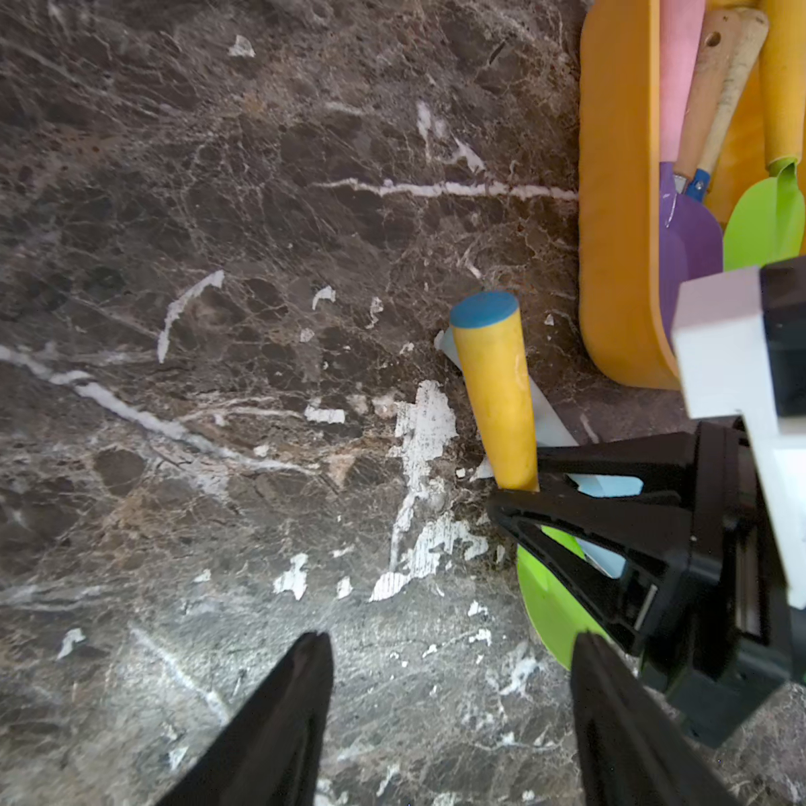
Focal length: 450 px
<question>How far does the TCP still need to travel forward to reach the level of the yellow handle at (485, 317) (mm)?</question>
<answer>109 mm</answer>
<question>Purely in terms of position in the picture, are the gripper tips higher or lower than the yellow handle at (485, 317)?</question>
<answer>lower</answer>
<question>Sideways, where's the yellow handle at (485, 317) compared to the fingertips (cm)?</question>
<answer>right: 1.4 cm</answer>
